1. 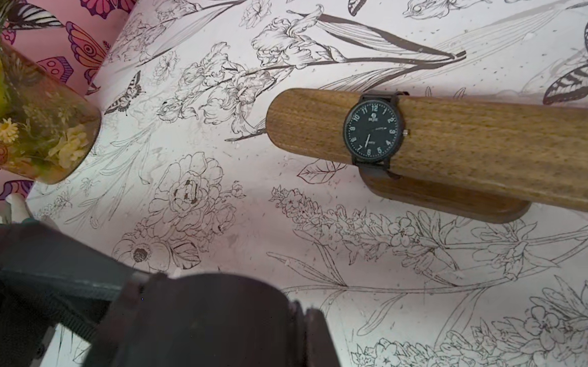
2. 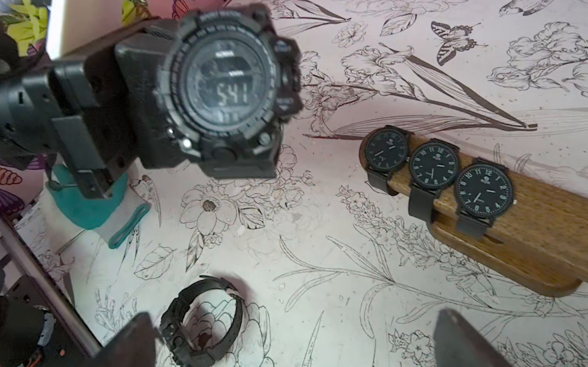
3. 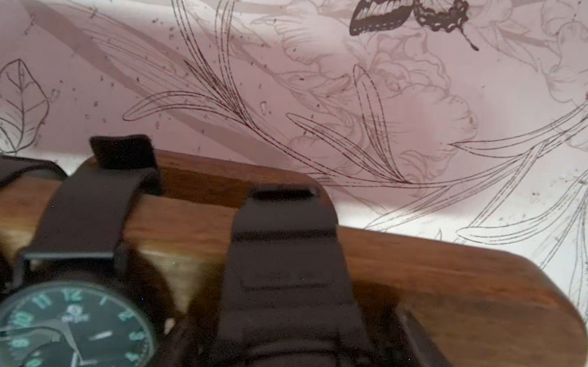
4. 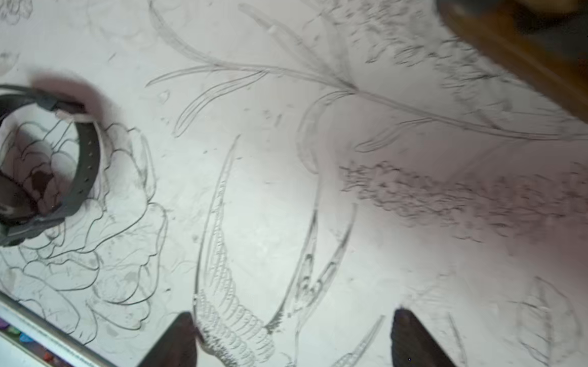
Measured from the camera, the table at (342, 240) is 0.207 metres away.
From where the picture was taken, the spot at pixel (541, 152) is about 0.191 metres away.
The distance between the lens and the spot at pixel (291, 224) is 0.208 metres.
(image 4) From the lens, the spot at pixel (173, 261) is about 0.217 metres away.
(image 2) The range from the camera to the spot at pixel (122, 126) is 0.170 metres.
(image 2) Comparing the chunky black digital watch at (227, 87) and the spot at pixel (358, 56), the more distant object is the spot at pixel (358, 56).
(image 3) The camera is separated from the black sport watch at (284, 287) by 0.081 metres.
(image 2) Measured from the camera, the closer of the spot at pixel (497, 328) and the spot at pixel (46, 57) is the spot at pixel (46, 57).
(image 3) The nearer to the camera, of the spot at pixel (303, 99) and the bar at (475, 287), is the bar at (475, 287).
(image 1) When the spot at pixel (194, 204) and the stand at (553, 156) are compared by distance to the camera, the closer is the stand at (553, 156).
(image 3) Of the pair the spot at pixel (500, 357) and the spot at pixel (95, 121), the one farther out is the spot at pixel (95, 121).
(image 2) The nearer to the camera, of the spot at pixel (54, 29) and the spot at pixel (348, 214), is the spot at pixel (54, 29).
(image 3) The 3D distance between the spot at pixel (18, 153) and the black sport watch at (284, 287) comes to 0.169 metres.
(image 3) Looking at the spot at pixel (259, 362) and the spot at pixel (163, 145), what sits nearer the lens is the spot at pixel (259, 362).
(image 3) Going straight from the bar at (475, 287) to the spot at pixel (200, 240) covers 0.076 metres.
